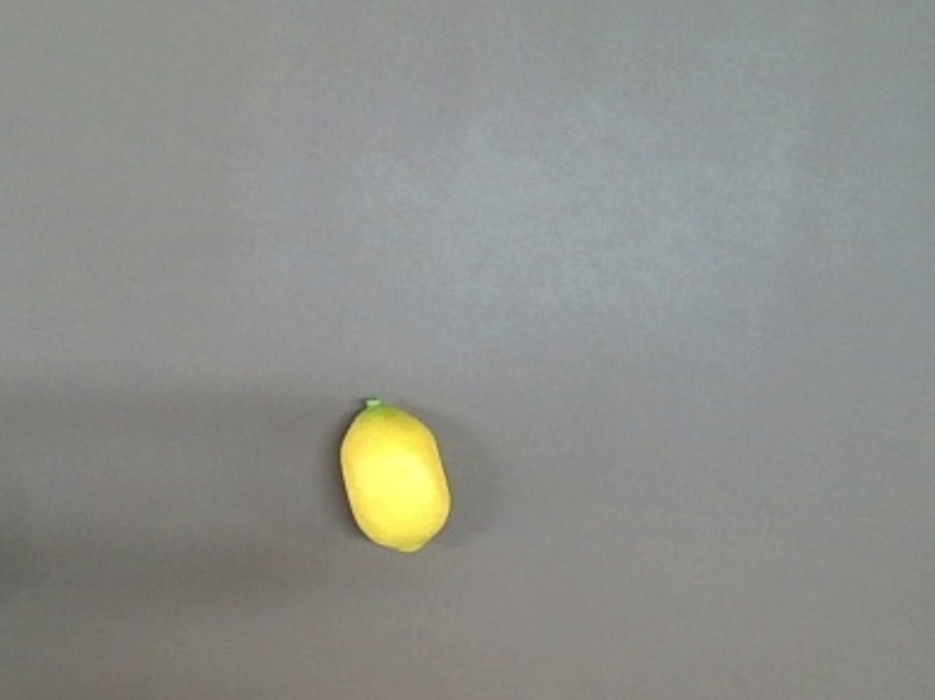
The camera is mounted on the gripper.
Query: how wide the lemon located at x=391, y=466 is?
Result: 5.9cm
